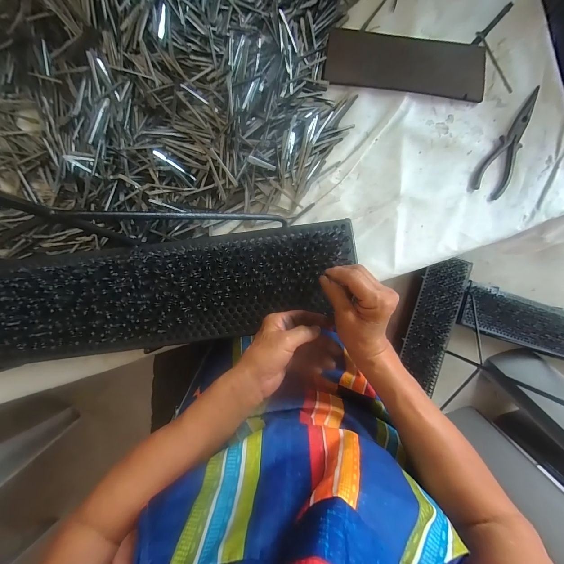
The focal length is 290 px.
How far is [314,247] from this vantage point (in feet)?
1.318

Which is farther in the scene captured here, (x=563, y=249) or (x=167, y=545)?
(x=563, y=249)

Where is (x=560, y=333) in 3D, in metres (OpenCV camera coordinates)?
(0.916, 0.170, 0.965)

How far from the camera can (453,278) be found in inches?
37.42

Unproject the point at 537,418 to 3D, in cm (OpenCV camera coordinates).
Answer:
(74.4, 39.6, 85.3)

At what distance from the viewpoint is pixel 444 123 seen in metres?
0.479

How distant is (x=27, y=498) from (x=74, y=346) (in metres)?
1.274

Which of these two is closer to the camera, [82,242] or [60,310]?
[60,310]

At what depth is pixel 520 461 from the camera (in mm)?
842

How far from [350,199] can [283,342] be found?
27.5 cm

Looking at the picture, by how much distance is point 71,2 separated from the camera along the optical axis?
0.429m

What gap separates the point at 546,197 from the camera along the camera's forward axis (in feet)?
1.586

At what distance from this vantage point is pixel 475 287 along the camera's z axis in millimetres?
960

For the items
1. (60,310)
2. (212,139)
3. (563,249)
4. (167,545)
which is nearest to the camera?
(167,545)

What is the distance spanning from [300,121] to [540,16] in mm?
425

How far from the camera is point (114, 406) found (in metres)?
1.069

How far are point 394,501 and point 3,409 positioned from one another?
1101 mm

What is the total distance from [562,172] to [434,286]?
1.665 feet

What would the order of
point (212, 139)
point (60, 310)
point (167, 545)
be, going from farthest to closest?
point (212, 139) > point (60, 310) > point (167, 545)

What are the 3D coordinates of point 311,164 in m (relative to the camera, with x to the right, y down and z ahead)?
(0.048, -0.190, 0.474)

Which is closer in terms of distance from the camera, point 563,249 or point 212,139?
point 212,139

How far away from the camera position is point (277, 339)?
1.103 ft

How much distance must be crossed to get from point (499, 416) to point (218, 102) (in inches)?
49.21
